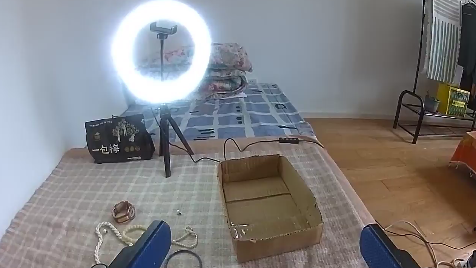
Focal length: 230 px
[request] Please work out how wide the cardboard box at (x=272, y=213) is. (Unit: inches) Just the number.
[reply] 7.4
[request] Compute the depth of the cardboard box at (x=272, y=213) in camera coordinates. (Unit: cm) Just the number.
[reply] 48.7
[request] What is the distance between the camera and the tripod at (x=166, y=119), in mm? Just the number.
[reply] 612
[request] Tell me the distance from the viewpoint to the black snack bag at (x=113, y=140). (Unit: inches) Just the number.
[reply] 25.1
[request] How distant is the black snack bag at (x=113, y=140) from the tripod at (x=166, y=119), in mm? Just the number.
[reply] 215
